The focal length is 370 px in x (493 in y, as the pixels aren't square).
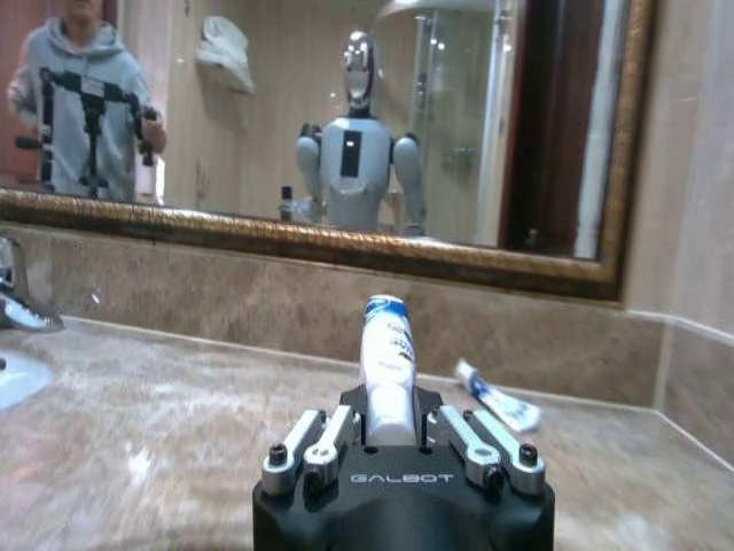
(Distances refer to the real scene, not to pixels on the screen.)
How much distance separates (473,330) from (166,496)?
484 mm

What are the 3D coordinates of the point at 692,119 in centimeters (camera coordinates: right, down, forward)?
(51.7, -19.8, 59.3)

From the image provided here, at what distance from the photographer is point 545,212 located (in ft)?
5.144

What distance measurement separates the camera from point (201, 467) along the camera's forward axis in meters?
0.367

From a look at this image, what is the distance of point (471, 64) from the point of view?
2.281 meters

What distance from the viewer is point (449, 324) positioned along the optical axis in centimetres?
64.9

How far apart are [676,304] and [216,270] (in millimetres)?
793

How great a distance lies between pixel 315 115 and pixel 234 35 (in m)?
0.675

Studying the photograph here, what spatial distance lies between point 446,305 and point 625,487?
31.1 cm

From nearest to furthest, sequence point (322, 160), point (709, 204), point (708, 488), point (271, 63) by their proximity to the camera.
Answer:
point (708, 488) < point (709, 204) < point (322, 160) < point (271, 63)

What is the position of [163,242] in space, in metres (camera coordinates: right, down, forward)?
(-0.384, -0.059, 0.697)

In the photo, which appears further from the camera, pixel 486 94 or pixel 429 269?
pixel 486 94

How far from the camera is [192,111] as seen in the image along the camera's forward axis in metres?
2.431

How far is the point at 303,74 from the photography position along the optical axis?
312.7cm

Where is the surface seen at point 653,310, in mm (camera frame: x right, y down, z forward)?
(476, 32, 622)

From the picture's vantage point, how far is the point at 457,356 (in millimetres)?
651

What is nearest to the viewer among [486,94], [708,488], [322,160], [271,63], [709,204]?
[708,488]

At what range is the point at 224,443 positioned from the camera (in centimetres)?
40.9

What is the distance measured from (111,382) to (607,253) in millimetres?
756

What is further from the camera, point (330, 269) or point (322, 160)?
point (322, 160)

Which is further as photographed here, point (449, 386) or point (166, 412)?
point (449, 386)

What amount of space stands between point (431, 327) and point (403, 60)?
2.019 m

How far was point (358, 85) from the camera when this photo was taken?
1.441 meters
